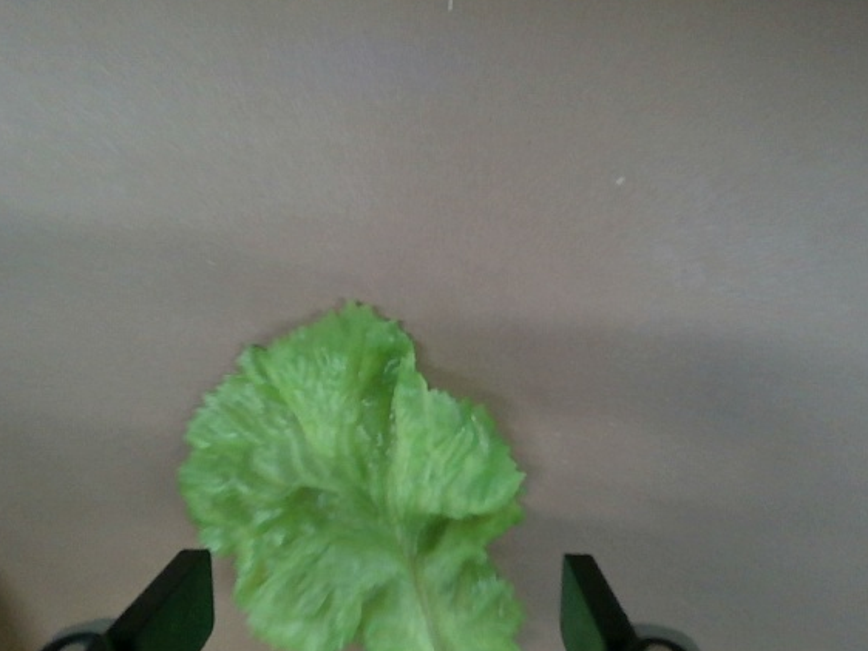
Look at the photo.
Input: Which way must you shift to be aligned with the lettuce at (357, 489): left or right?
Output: Left
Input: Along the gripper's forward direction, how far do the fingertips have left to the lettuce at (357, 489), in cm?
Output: 5.1 centimetres
